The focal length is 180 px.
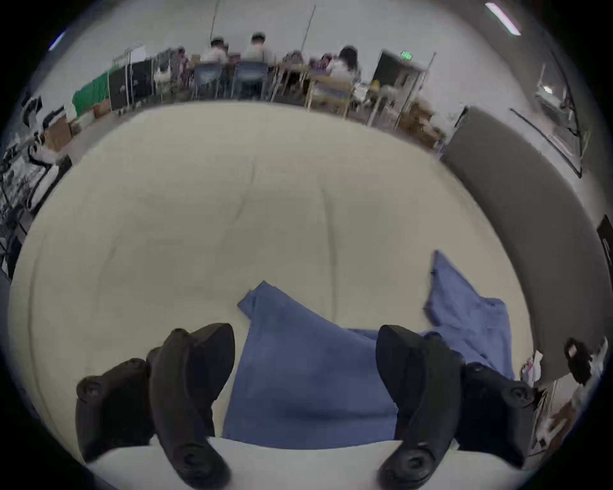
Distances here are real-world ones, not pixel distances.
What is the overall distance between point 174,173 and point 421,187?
710 millimetres

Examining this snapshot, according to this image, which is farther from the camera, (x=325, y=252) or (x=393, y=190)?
(x=393, y=190)

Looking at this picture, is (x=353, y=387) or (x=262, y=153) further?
(x=262, y=153)

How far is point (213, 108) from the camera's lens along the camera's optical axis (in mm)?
608

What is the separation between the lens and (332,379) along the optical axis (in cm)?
16.3

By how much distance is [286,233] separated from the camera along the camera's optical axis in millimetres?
274

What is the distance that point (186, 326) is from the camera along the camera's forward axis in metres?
0.165

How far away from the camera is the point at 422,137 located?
363.8 centimetres

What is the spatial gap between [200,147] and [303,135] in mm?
324

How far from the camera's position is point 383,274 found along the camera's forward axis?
27.0 centimetres

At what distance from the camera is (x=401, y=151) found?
711mm

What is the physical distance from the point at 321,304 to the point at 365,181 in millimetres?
337

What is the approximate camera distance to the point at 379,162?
532mm

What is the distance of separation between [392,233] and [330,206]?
0.135 metres

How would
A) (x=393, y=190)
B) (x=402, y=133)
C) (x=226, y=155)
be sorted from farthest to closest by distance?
(x=402, y=133) > (x=393, y=190) > (x=226, y=155)

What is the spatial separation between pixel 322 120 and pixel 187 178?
67.5 centimetres

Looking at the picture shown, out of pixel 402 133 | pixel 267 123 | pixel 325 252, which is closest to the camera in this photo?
pixel 325 252

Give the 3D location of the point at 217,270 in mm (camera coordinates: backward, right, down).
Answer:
(-214, -114, 32)

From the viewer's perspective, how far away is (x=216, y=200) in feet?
0.927

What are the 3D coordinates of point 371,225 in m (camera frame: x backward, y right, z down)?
(-0.332, 0.124, -0.040)

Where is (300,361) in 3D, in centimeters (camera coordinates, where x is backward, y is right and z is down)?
(-17.0, -0.6, 12.4)

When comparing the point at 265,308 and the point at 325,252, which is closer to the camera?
the point at 265,308

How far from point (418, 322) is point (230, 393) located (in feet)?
0.893
